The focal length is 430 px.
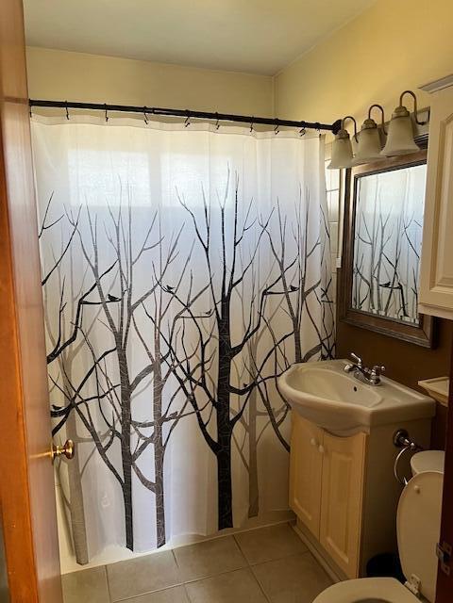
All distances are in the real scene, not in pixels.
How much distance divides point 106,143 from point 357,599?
1.94 m

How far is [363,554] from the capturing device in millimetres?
1744

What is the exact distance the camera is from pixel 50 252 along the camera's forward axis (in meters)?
1.81

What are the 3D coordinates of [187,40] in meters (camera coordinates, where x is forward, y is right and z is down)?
(2.20, -0.20, -1.34)

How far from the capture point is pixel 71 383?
193 cm

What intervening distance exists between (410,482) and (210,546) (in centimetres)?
124

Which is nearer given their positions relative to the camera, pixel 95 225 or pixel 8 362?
pixel 8 362

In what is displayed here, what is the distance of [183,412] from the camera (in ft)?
6.88

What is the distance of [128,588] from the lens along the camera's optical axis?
2000 mm

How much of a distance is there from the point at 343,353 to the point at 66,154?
5.39 ft

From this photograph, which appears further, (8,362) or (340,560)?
(340,560)

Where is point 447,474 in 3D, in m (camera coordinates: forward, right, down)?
(0.84, 0.43, 0.34)

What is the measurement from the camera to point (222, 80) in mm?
2574

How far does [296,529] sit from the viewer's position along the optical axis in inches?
93.2

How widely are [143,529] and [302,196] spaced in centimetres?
182

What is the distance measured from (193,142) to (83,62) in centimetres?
94

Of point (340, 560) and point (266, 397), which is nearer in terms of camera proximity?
point (340, 560)

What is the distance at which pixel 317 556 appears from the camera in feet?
7.05

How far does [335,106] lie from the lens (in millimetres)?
2188

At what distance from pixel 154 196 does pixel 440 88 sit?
1.14 metres

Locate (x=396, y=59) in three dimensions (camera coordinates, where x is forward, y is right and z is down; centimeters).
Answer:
(179, 71, -101)

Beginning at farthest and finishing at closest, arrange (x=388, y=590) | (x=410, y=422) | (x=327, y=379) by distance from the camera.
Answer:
(x=327, y=379) > (x=410, y=422) > (x=388, y=590)

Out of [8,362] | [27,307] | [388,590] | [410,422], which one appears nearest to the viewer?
[8,362]
